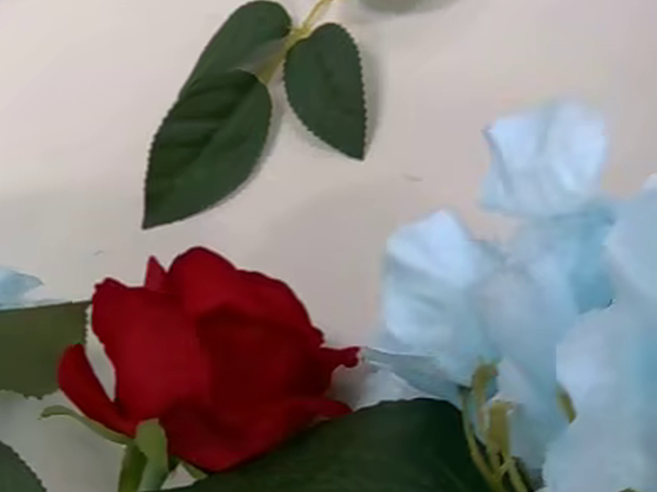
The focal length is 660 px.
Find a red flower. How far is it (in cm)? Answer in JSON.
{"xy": [222, 365], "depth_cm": 18.2}
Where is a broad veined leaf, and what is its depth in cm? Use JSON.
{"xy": [323, 81], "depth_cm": 25.4}
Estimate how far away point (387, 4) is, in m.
0.255
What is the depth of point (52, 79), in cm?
33.4
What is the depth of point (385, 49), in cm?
25.2
